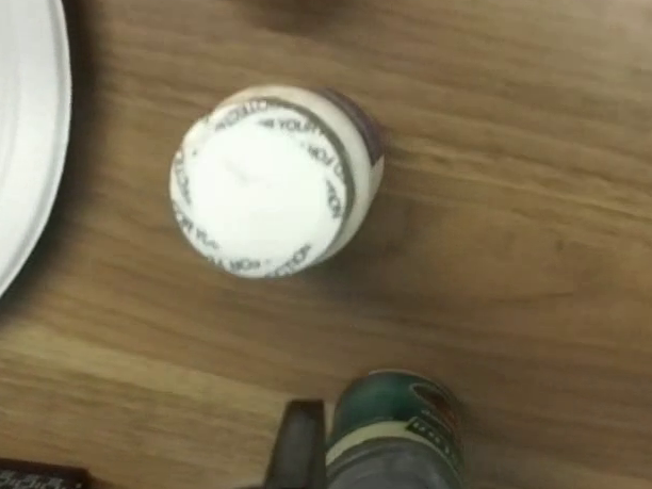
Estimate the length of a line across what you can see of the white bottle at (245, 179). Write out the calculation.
True span ≈ 4.9 cm
Edge pixels: (172, 172), (375, 192)
Apparent span = √((375 - 172)² + (192 - 172)²) = 204 px
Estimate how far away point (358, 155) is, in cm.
18.7
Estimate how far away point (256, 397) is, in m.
0.277
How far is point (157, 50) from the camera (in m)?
0.245
